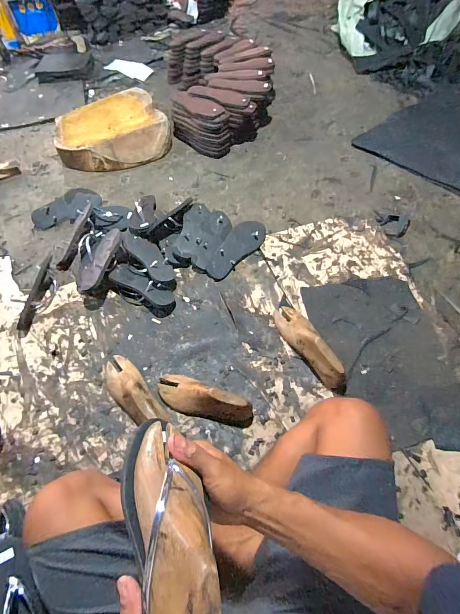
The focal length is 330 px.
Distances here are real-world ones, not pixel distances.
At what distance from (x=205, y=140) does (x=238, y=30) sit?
44.49 inches

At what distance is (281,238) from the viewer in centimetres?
106.0

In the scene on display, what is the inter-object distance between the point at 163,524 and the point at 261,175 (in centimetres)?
115.6

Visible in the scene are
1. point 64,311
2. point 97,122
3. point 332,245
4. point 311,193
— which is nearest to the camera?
point 64,311

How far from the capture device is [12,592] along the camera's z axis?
46.5 centimetres

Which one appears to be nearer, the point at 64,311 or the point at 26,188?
the point at 64,311

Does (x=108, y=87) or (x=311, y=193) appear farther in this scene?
(x=108, y=87)

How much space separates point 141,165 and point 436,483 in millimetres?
1317

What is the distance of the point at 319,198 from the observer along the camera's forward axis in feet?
3.797

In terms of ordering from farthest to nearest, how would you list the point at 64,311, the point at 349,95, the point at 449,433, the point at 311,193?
1. the point at 349,95
2. the point at 311,193
3. the point at 64,311
4. the point at 449,433

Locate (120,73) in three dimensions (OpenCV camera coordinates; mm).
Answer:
(-575, -1223, 1602)

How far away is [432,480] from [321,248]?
0.635 m

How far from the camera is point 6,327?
88.9 cm

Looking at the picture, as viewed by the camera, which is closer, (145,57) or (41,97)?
(41,97)

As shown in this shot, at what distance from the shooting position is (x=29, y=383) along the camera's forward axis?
809 mm

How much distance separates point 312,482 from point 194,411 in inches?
12.68

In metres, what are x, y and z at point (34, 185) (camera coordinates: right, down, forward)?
(-0.766, -0.477, 1.208)

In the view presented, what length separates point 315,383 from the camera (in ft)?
2.704

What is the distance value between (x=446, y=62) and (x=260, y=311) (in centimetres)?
152.3

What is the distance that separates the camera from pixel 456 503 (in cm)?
70.3

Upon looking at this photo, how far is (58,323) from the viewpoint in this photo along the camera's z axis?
89.9 centimetres

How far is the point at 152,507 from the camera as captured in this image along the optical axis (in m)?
0.323

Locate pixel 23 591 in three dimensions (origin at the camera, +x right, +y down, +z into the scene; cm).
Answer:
(-29.3, 40.0, 46.9)
